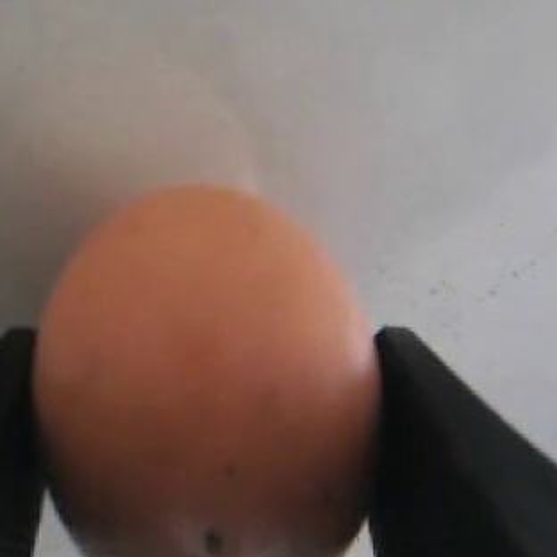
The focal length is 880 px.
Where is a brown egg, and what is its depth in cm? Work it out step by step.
Pixel: (207, 382)
Edges: (37, 410), (378, 397)
Apparent size = √((378 - 37)² + (410 - 397)²) = 341 px
Actual size ≈ 3.8 cm
Distance = focal length · actual size / apparent size = 880 · 3.8 / 341 = 9.8 cm
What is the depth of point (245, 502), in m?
0.090
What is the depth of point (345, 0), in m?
0.116
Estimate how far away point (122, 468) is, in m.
0.091
